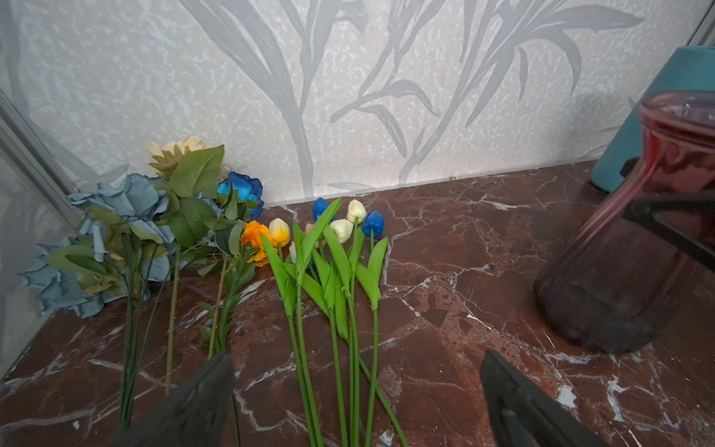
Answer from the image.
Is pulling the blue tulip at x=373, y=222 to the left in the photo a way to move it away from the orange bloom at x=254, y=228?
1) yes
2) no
2

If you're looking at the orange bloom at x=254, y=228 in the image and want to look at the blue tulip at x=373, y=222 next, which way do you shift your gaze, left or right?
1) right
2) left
1

